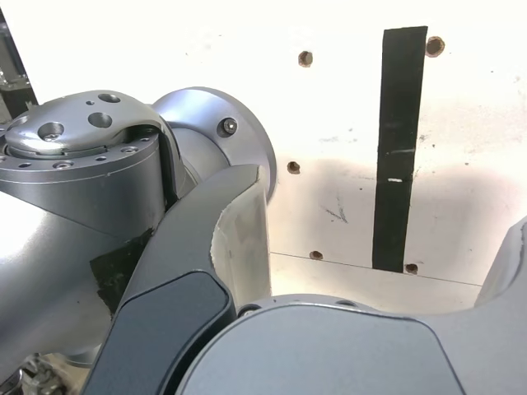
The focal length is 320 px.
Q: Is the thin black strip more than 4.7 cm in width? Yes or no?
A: No.
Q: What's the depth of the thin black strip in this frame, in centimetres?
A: 18.3 cm.
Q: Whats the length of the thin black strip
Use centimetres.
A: 15.0 cm.
